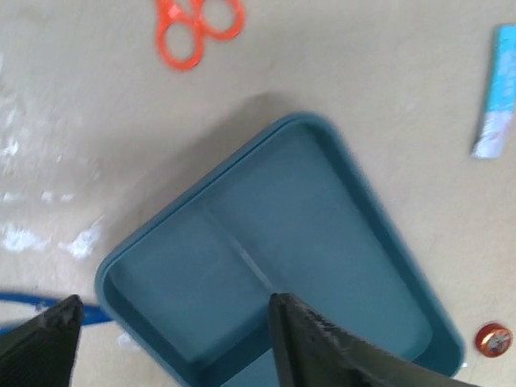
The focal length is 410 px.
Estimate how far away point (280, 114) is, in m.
0.233
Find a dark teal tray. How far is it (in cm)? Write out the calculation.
Location: (278, 226)
Opposite edges: (165, 368), (393, 230)
Size in the image = √((393 - 165)² + (368 - 230)²) = 267 px
True size ≈ 16.3 cm
Distance = focal length · true size / size in the image = 410 · 16.3 / 267 = 25.0 cm
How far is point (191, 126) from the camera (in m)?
0.227
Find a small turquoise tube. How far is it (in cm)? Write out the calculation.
Location: (512, 33)
Opposite edges: (488, 158), (514, 25)
Size in the image = √((514 - 488)² + (158 - 25)²) = 136 px
True size ≈ 7.7 cm
Distance = focal length · true size / size in the image = 410 · 7.7 / 136 = 23.2 cm
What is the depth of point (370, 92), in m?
0.238
